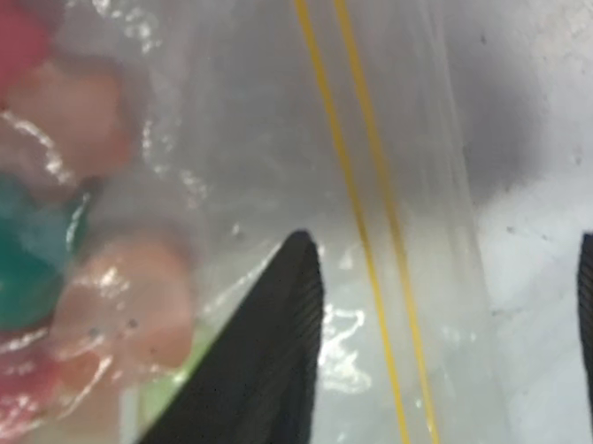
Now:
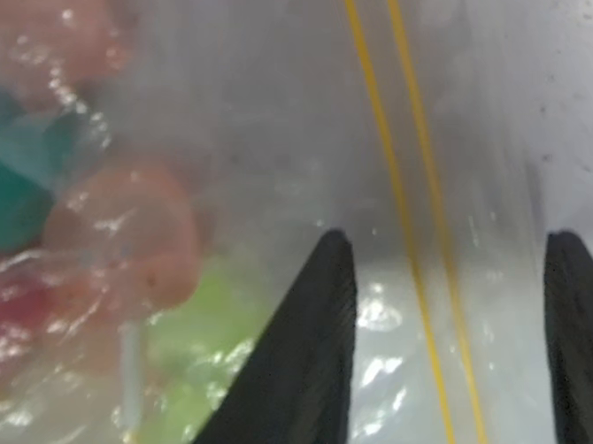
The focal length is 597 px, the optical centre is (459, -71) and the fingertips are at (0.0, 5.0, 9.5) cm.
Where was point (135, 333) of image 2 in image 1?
[134, 398]
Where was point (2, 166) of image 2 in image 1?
[23, 252]
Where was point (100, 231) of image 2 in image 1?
[107, 307]
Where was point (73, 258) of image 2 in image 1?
[82, 333]
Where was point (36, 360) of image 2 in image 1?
[45, 428]
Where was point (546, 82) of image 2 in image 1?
[509, 165]
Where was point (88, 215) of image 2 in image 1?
[96, 293]
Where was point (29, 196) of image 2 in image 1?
[45, 278]
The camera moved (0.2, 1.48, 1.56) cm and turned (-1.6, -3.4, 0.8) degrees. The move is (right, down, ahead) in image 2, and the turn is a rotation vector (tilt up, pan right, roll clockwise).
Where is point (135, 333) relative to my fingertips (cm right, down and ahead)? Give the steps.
Match in image 1: (134, 398)
Lens distortion: small
Corrected for the turn = (134, 398) rotated by (1.6, 3.4, -0.8) degrees = (191, 363)
Disparity in x = 191 − 135 = 56 px
Pixels from centre = 191 − 459 = -268 px
Depth = (focal length × move right − pixels from centre × move ahead) ÷ disparity = (597 × 0.2 − (-268) × 1.56) ÷ 56 = (119.4 − (-418.08)) ÷ 56 = 537.48 ÷ 56 = 9.6 cm
Right of the camera ≈ -5.2 cm
Down from the camera ≈ 6.1 cm
From the fingertips = (right, down, depth) − fingertips = (-5.2, 6.1, 9.6) − (0.0, 5.0, 9.5) = (-5.2, 1.1, 0.1) cm
Between the fingers? no
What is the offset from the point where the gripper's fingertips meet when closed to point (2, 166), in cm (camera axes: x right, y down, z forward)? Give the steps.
Match in image 1: (23, 252)
Lens distortion: small
Corrected for the turn = (23, 252) rotated by (1.6, 3.4, -0.8) degrees = (85, 224)
Disparity in x = 85 − 2 = 83 px
Pixels from centre = 85 − 459 = -374 px
Depth = (focal length × move right − pixels from centre × move ahead) ÷ disparity = (597 × 0.2 − (-374) × 1.56) ÷ 83 = (119.4 − (-583.44)) ÷ 83 = 702.84 ÷ 83 = 8.5 cm
Right of the camera ≈ -6.5 cm
Down from the camera ≈ 3.2 cm
From the fingertips = (right, down, depth) − fingertips = (-6.5, 3.2, 8.5) − (0.0, 5.0, 9.5) = (-6.5, -1.8, -1.0) cm
Between the fingers? no
